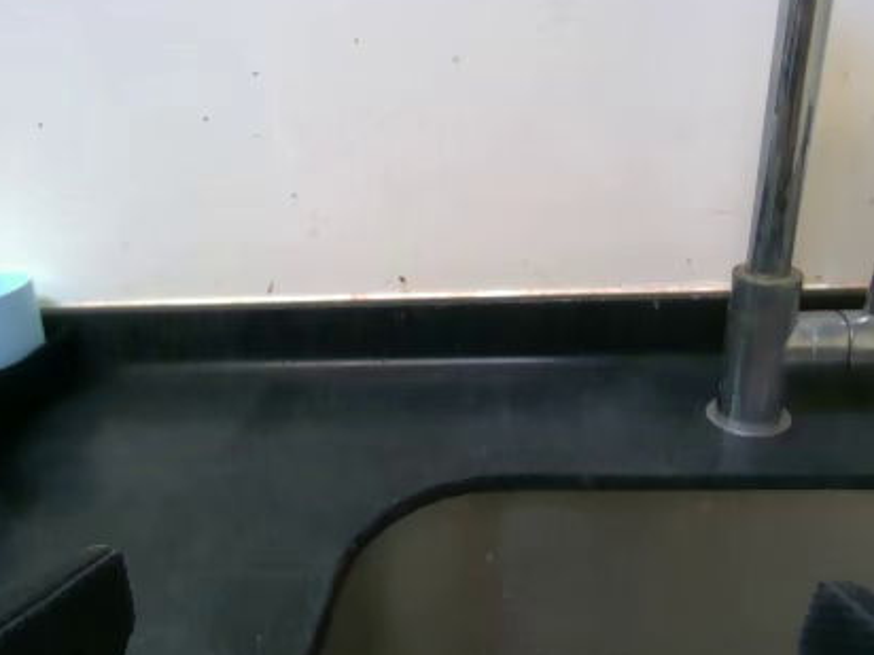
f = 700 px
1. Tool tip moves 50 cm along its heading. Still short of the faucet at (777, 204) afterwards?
no
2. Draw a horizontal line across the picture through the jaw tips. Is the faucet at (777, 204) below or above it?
above
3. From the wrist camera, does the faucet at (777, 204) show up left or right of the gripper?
right
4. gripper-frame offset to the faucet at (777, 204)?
right 16.1 cm / down 2.6 cm / forward 29.8 cm
